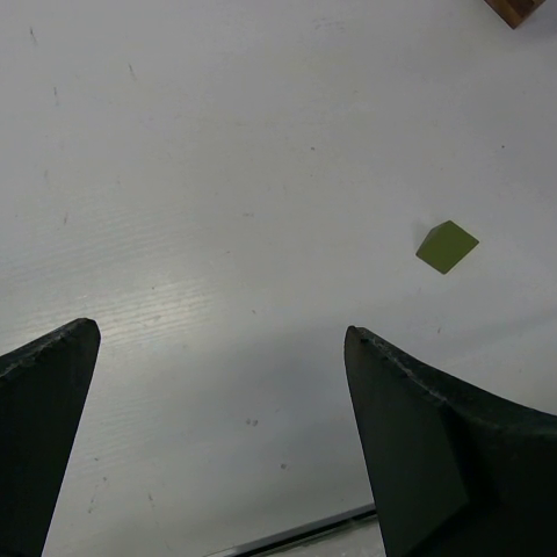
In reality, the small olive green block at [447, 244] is 3 cm wide.
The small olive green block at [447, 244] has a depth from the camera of 35 cm.
